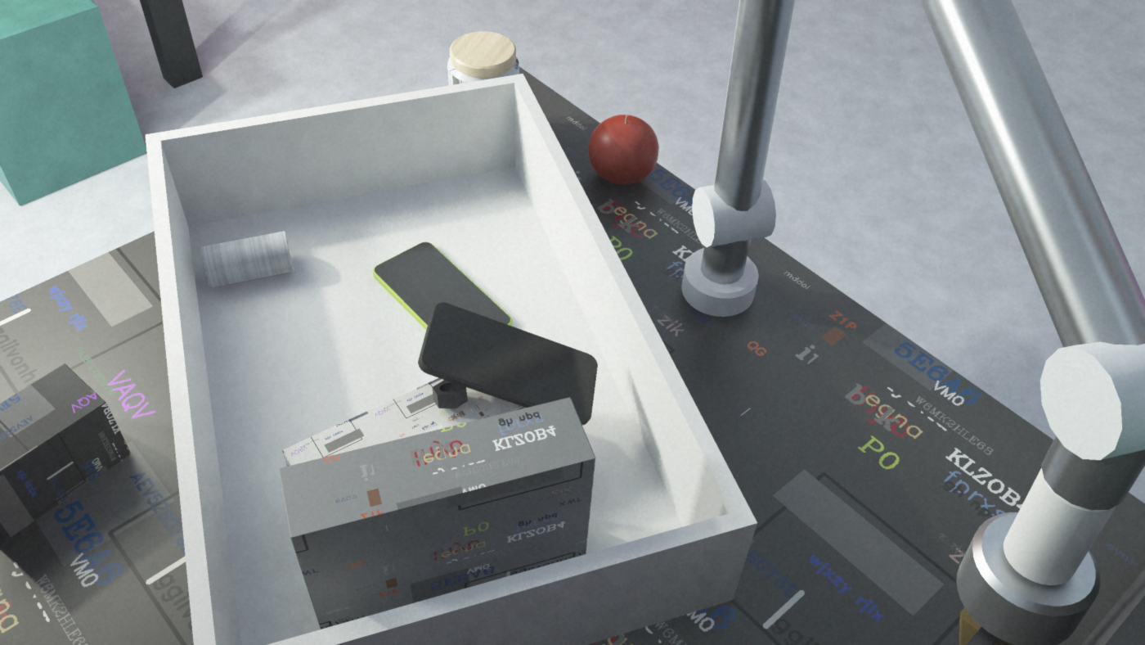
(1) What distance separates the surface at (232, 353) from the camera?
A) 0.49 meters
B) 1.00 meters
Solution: B)
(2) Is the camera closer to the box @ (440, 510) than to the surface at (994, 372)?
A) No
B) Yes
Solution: B)
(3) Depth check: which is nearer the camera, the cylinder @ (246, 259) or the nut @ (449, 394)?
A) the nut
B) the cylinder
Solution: A)
